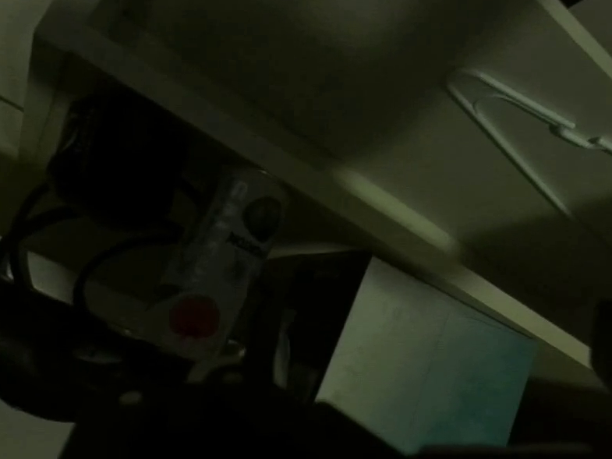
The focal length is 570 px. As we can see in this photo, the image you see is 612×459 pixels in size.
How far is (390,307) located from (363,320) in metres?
0.02

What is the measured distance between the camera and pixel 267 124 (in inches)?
26.83

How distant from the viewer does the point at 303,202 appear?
0.931 feet

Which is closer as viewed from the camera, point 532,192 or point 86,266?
point 86,266

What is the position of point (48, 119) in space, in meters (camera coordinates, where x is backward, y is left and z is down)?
(-0.348, 0.151, -0.065)

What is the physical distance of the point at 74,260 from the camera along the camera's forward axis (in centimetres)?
36.9

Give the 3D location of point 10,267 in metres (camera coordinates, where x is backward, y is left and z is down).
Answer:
(-0.328, 0.165, 0.022)

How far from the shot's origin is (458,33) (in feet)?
1.35

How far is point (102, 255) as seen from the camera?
1.051ft

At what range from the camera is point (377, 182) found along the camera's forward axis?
73.1 centimetres

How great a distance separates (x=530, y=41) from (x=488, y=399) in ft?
0.78

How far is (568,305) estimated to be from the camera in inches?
32.79

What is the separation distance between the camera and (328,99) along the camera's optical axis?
58.3cm

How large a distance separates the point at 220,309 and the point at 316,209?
7.2cm

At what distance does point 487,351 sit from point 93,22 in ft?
0.87

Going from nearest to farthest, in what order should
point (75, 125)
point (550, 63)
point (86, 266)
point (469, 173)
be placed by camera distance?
point (75, 125)
point (86, 266)
point (550, 63)
point (469, 173)

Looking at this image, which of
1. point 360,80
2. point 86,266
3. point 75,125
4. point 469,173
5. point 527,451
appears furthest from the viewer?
point 469,173

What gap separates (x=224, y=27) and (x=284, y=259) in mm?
247

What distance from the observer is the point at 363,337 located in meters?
0.30

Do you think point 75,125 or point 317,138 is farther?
point 317,138

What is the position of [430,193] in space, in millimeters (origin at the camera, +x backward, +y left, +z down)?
(-692, -152, -44)

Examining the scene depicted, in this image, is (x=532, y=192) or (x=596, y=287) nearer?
(x=532, y=192)

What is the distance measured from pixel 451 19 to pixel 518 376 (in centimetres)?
24.5
